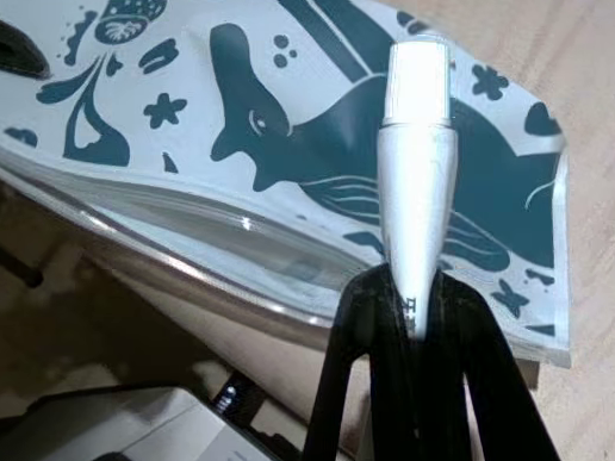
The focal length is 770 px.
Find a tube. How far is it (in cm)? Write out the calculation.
Location: (417, 151)
Edges: (417, 39), (417, 337)
Apparent span = 337 - 39 = 298 px
True span: about 4.5 cm
Distance = focal length * true span / apparent span = 770 * 4.5 / 298 = 11.6 cm
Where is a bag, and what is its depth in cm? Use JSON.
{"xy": [247, 114], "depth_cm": 22.2}
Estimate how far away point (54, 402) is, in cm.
80.4
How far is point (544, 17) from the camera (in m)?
0.287
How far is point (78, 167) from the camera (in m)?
0.205
